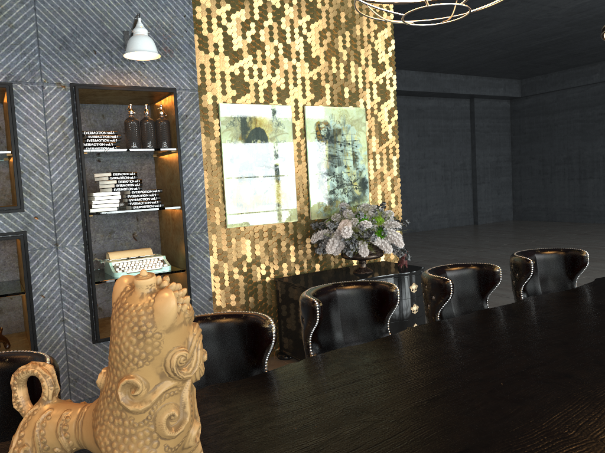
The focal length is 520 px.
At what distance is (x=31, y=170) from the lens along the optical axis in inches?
139

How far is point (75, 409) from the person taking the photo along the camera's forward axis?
1109 mm

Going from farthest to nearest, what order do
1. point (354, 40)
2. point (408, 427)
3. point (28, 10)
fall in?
1. point (354, 40)
2. point (28, 10)
3. point (408, 427)

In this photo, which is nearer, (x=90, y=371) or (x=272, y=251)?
(x=90, y=371)

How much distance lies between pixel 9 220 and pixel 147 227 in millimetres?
1222

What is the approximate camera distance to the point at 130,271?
3903mm

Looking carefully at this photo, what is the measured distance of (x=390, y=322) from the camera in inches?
185

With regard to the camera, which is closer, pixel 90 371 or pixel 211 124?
pixel 90 371

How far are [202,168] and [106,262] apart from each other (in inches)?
40.9

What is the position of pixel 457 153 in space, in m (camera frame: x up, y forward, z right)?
(2.04, 15.64, 4.63)

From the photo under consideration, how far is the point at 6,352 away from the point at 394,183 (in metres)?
4.37

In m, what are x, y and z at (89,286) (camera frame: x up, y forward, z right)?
(-0.47, 3.74, -1.52)

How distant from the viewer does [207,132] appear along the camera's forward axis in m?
4.45

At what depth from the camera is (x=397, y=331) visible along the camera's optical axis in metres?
4.73

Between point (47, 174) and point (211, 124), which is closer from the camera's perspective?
point (47, 174)

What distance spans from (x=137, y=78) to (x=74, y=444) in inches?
128

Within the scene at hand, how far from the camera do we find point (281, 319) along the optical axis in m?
4.75

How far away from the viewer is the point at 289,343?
15.3 ft

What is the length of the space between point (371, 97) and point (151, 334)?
15.5 feet

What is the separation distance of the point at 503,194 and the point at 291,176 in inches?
525

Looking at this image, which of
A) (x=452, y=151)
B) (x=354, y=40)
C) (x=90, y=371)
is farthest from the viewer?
(x=452, y=151)

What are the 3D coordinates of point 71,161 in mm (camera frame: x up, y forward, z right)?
(419, 3655, -1610)

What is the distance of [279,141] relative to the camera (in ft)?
15.6
